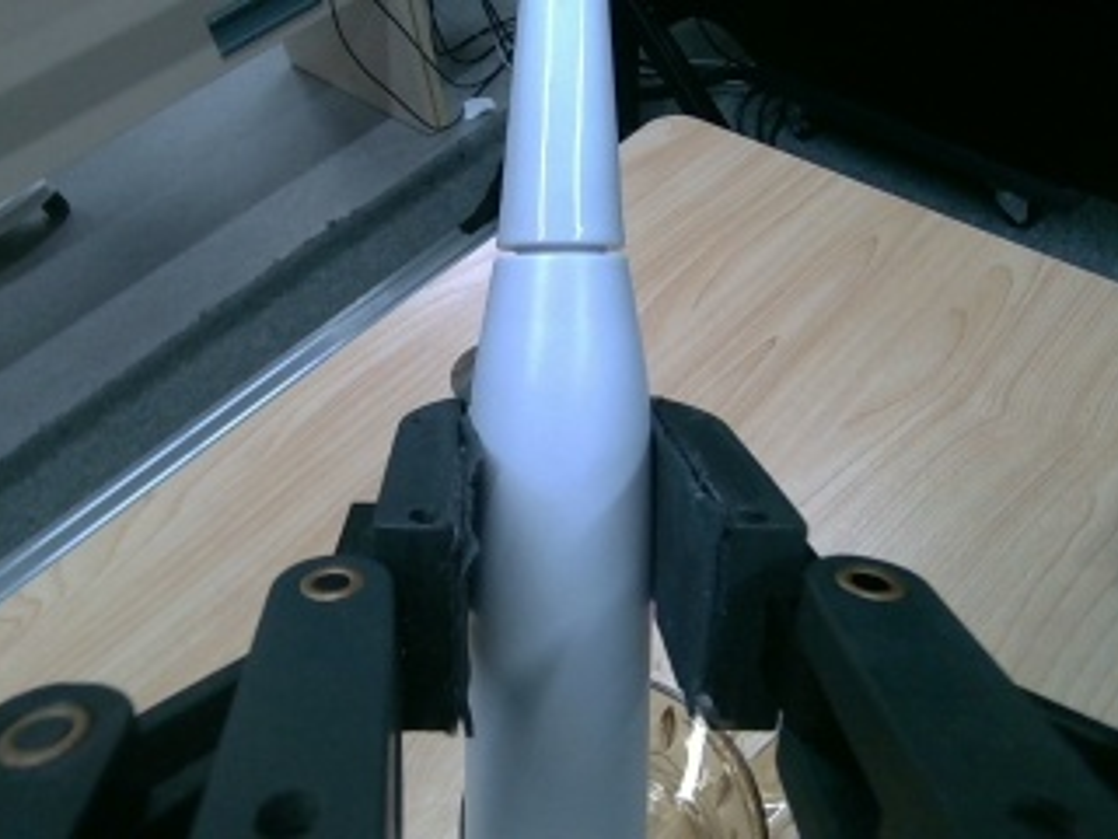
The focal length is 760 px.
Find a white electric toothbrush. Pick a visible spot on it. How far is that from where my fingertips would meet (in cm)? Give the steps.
Where the fingertips would meet: pixel (543, 470), depth ~ 11.4 cm
White electric toothbrush: pixel (557, 746), depth ~ 9.2 cm
Forward = object depth - fingertip depth = 9.2 - 11.4 = -2.2 cm
Right of the fingertips ~ 0.0 cm
Down from the fingertips ~ 3.2 cm
Total distance = sqrt(forward**2 + right**2 + down**2) = sqrt((-2.2)**2 + 0.0**2 + 3.2**2) = 3.9 cm
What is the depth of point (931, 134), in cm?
120.0
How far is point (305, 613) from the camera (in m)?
0.07
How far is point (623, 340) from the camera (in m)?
0.09
